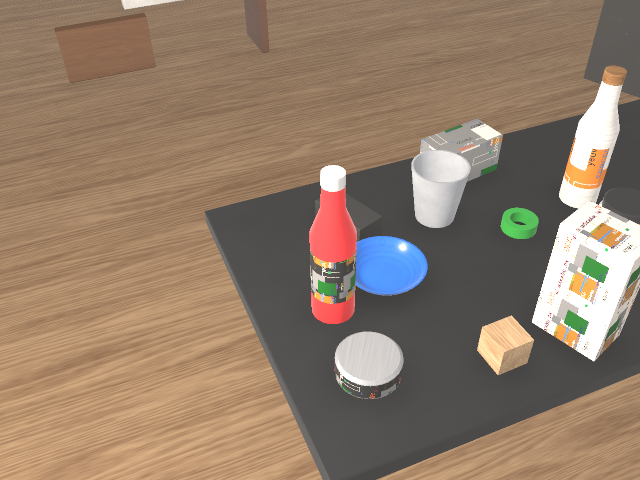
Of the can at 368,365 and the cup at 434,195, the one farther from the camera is the cup.
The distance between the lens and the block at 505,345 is 819 millimeters.
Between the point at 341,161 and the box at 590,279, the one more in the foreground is the box at 590,279.
